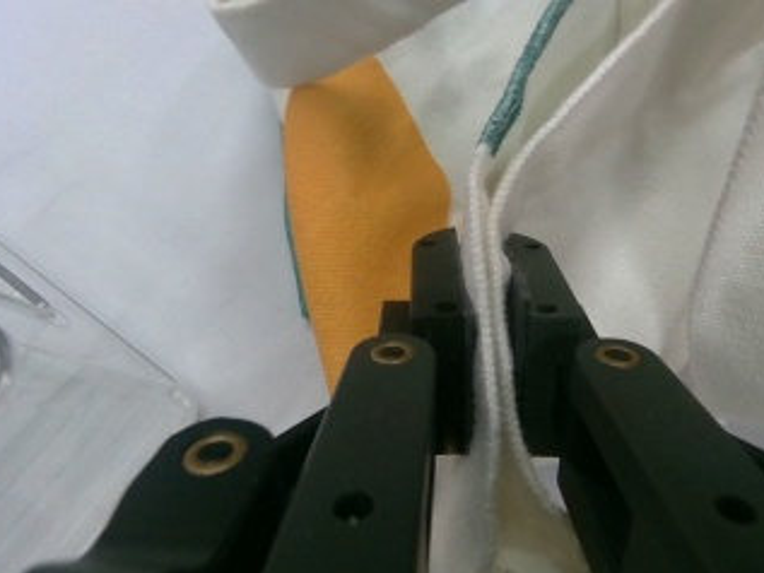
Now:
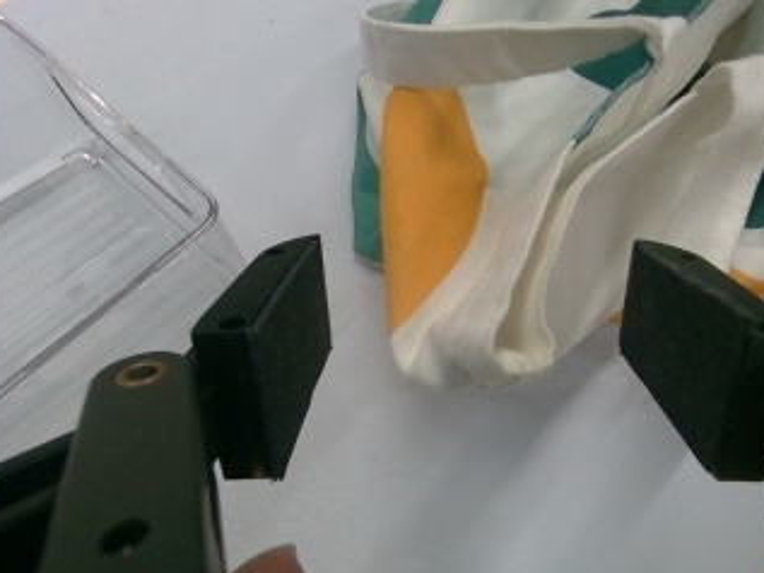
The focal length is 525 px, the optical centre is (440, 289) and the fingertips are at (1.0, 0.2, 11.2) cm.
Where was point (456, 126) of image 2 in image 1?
[390, 125]
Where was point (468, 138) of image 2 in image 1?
[413, 139]
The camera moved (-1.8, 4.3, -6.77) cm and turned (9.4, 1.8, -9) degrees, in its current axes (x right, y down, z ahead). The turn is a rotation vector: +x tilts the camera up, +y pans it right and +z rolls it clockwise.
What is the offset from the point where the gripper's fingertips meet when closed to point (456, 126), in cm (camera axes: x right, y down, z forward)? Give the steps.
Same point in image 1: (390, 125)
Lens distortion: small
Corrected for the turn = (390, 125) rotated by (-9.4, -1.8, 9) degrees = (394, 208)
Parallax in y = 208 - 126 = 82 px
Pixels from centre = 208 - 289 = -81 px
Depth = (focal length · move down - pixels from centre · move ahead) / parallax = (525 · 4.3 - (-81) · (-6.77)) / 82 = (2257.5 - 548.37) / 82 = 1709.13 / 82 = 20.8 cm
Right of the camera = (x - centre x) · depth / focal length = (456 - 440) · 20.8 / 525 = 0.6 cm
Down from the camera = (y - centre y) · depth / focal length = (126 - 289) · 20.8 / 525 = -6.5 cm
From the fingertips = (right, down, depth) - fingertips = (0.6, -6.5, 20.8) - (1.0, 0.2, 11.2) = (-0.4, -6.7, 9.6) cm
Between the fingers? no
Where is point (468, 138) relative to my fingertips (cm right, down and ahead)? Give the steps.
Same point in image 1: (413, 139)
Lens distortion: small
Corrected for the turn = (413, 139) rotated by (-9.4, -1.8, 9) degrees = (414, 225)
Parallax in y = 225 - 138 = 87 px
Pixels from centre = 225 - 289 = -64 px
Depth = (focal length · move down - pixels from centre · move ahead) / parallax = (525 · 4.3 - (-64) · (-6.77)) / 87 = (2257.5 - 433.28) / 87 = 1824.22 / 87 = 21.0 cm
Right of the camera = (x - centre x) · depth / focal length = (468 - 440) · 21.0 / 525 = 1.1 cm
Down from the camera = (y - centre y) · depth / focal length = (138 - 289) · 21.0 / 525 = -6.0 cm
From the fingertips = (right, down, depth) - fingertips = (1.1, -6.0, 21.0) - (1.0, 0.2, 11.2) = (0.1, -6.2, 9.8) cm
Between the fingers? no
